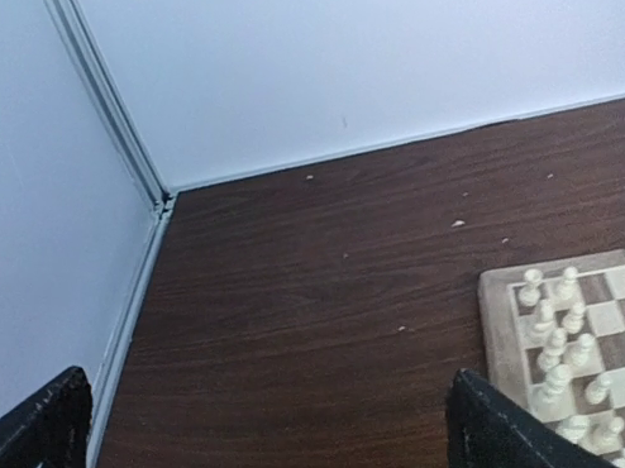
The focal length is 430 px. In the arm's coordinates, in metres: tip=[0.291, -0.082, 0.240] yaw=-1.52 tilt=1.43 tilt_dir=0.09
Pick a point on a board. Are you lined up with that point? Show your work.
Board: pixel (618, 280)
Spot straight below the gripper: below the image
Gap right in the image ≈ 0.251 m
Gap up in the image ≈ 0.131 m
Image right, in the arm's axes = (cos(yaw), sin(yaw)) = (cos(-1.52), sin(-1.52)) = (0.051, -0.999)
Image up, in the arm's axes = (-sin(yaw), cos(yaw)) = (0.999, 0.051)
Move = gap right · image right + gap up · image up = 0.251 · (0.051, -0.999) + 0.131 · (0.999, 0.051) = (0.144, -0.244) m
Goal = tip + move = (0.291, -0.082) + (0.144, -0.244) = (0.435, -0.326) m
Distance to move = √(0.144² + (-0.244)²) = 0.283 m
Lined up (within 0.02 m)? 0.283 ≥ 0.02, so no
